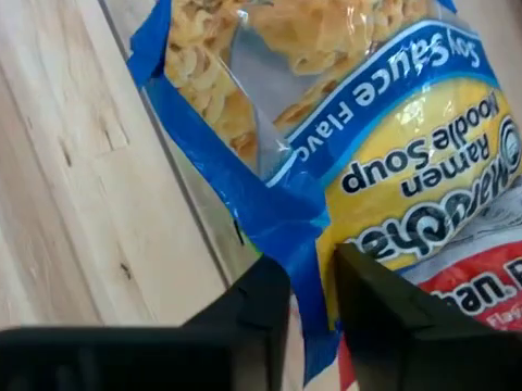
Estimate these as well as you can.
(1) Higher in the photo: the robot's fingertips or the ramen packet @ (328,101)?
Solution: the ramen packet @ (328,101)
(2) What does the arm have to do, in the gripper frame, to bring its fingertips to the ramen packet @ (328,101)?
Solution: right 0.3cm / up 4.5cm / forward 0.9cm
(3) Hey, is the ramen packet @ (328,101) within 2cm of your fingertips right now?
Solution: no
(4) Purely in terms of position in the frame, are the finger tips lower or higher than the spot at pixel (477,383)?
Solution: higher
